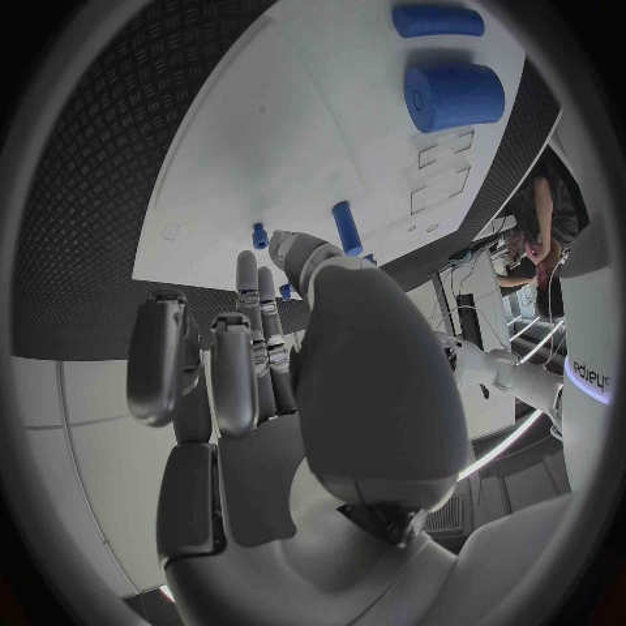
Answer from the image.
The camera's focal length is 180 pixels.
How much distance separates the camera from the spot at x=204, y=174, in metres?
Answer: 0.089 metres
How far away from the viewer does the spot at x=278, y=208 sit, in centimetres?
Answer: 14.2 centimetres
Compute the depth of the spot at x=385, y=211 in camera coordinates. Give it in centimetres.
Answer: 18.4 centimetres
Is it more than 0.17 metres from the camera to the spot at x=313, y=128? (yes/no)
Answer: no
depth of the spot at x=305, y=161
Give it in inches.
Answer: 4.2 inches
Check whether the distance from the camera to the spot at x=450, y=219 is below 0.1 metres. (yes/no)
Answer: no
